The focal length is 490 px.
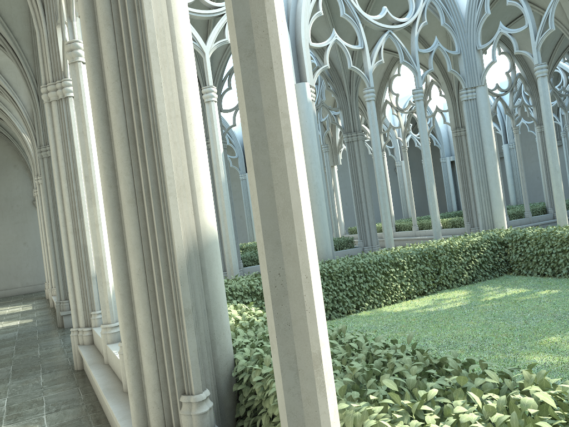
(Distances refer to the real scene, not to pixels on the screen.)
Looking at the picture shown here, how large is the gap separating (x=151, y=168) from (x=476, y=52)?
9.95 m

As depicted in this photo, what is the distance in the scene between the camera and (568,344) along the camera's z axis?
4980 mm

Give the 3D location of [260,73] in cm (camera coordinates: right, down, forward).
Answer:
(-8, -44, 155)

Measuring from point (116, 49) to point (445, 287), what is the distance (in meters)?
7.46

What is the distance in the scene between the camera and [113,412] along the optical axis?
13.1ft

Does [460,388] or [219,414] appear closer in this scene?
[460,388]

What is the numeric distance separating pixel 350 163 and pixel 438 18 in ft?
16.4

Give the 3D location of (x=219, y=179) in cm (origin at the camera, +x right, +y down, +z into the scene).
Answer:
(-107, -55, 813)

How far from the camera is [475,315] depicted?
670 cm

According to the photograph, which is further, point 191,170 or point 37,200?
point 37,200

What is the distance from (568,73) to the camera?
25749 millimetres

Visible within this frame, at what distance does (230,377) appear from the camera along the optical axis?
10.1 feet

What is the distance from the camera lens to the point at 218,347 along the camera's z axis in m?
3.05

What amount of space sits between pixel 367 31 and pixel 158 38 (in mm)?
12855

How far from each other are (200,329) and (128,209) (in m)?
0.82

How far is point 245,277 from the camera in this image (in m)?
7.67

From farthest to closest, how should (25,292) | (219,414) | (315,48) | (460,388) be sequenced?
1. (25,292)
2. (315,48)
3. (219,414)
4. (460,388)

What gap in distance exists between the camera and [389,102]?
67.0 ft

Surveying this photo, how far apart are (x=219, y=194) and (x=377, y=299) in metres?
3.13

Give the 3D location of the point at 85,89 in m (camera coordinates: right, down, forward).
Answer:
(-2.29, -1.43, 5.67)

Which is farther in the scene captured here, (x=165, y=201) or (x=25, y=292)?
(x=25, y=292)

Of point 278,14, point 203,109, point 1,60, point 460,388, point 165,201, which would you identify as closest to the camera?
point 278,14

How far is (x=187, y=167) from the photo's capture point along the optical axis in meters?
3.02
